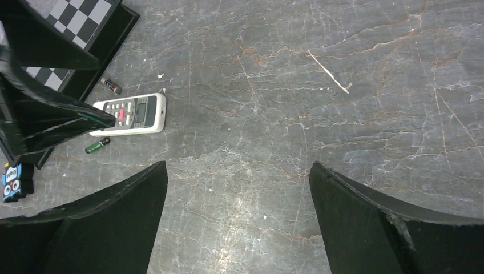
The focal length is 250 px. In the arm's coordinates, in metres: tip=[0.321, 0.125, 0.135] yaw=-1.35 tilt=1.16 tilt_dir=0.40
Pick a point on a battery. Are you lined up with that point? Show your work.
Battery: pixel (98, 145)
Going straight down, the gripper lands at: (282, 179)
Error right in the picture ≈ -0.275 m
Error up in the picture ≈ 0.056 m
Picture right, in the arm's axes = (cos(yaw), sin(yaw)) = (cos(-1.35), sin(-1.35)) = (0.219, -0.976)
Picture up, in the arm's axes = (-sin(yaw), cos(yaw)) = (0.976, 0.219)
Move = error right × picture right + error up × picture up = -0.275 × (0.219, -0.976) + 0.056 × (0.976, 0.219) = (-0.006, 0.281) m
Target = tip + move = (0.321, 0.125) + (-0.006, 0.281) = (0.315, 0.406) m
Length of the move = √((-0.006)² + 0.281²) = 0.281 m
Lined up (within 0.02 m)? 0.281 ≥ 0.02, so no
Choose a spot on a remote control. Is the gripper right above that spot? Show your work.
Remote control: pixel (136, 111)
Going straight down, the gripper lands at: (282, 179)
Error right in the picture ≈ -0.196 m
Error up in the picture ≈ 0.096 m
Picture right, in the arm's axes = (cos(yaw), sin(yaw)) = (cos(-1.35), sin(-1.35)) = (0.219, -0.976)
Picture up, in the arm's axes = (-sin(yaw), cos(yaw)) = (0.976, 0.219)
Move = error right × picture right + error up × picture up = -0.196 × (0.219, -0.976) + 0.096 × (0.976, 0.219) = (0.051, 0.212) m
Target = tip + move = (0.321, 0.125) + (0.051, 0.212) = (0.372, 0.337) m
Length of the move = √(0.051² + 0.212²) = 0.218 m
Lined up (within 0.02 m)? 0.218 ≥ 0.02, so no
